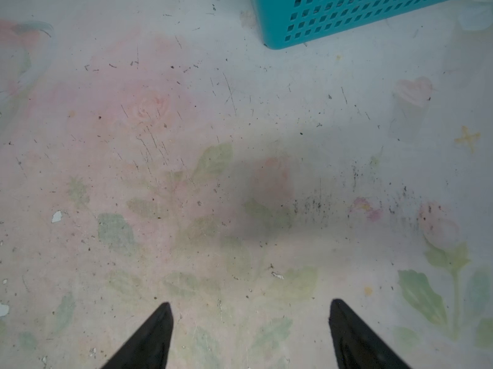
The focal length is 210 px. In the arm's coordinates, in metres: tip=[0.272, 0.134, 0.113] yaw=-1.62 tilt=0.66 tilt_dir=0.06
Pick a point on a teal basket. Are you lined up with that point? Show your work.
Teal basket: at (294, 22)
Going straight down, the gripper lands at: (256, 271)
Offset right in the picture ≈ 0.040 m
Offset up in the picture ≈ 0.209 m
Picture right, in the arm's axes = (cos(yaw), sin(yaw)) = (cos(-1.62), sin(-1.62)) = (-0.049, -0.999)
Picture up, in the arm's axes = (-sin(yaw), cos(yaw)) = (0.999, -0.049)
Move = offset right * picture right + offset up * picture up = 0.040 * (-0.049, -0.999) + 0.209 * (0.999, -0.049) = (0.207, -0.050) m
Goal = tip + move = (0.272, 0.134) + (0.207, -0.050) = (0.479, 0.084) m
Length of the move = sqrt(0.207^2 + (-0.050)^2) = 0.213 m
Lined up (within 0.02 m)? 0.213 >= 0.02, so no
